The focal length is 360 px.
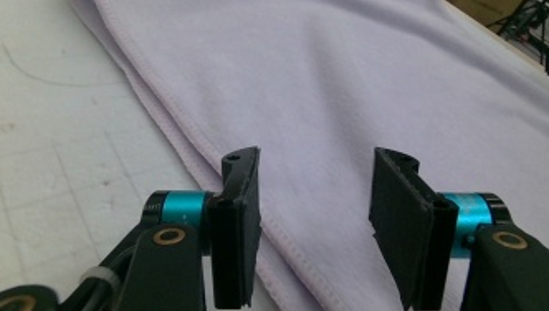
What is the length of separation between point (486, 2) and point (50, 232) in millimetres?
2919

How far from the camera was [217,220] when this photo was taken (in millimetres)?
72

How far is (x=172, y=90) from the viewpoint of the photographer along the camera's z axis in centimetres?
17.7

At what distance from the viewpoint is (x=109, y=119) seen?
0.521 feet

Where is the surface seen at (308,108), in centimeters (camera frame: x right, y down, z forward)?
(1.9, -2.6, 20.1)

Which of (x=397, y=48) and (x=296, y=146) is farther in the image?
(x=397, y=48)

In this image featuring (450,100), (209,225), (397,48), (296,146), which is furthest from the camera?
(397,48)

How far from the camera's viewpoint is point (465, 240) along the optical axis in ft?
0.247

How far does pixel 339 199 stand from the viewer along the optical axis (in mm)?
161

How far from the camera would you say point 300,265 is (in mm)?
111

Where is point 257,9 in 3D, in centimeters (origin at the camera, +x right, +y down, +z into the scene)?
(-1.3, -10.6, 26.1)

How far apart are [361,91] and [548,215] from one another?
0.419ft

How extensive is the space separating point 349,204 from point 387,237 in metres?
0.070

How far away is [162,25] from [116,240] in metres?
0.140

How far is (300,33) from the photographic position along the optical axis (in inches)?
9.98

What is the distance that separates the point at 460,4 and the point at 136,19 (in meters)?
2.787

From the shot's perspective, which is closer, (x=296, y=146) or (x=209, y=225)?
(x=209, y=225)

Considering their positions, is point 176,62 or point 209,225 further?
point 176,62

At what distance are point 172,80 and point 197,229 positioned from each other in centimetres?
12.5

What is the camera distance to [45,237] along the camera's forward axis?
11.7cm

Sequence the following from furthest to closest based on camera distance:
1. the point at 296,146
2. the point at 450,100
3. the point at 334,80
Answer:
1. the point at 450,100
2. the point at 334,80
3. the point at 296,146

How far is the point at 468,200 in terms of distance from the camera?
7.8 centimetres

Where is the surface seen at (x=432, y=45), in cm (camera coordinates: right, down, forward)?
(14.1, -9.8, 31.8)
